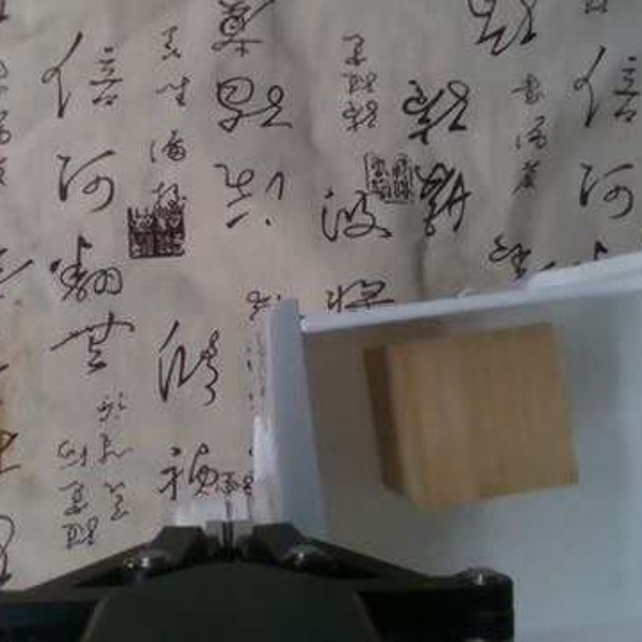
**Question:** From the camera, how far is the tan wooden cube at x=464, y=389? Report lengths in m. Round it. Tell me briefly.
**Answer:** The tan wooden cube at x=464, y=389 lies at roughly 0.30 metres from the camera.

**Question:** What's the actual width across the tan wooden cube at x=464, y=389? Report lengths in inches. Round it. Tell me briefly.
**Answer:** The physical width of the tan wooden cube at x=464, y=389 comes out to 3 inches.

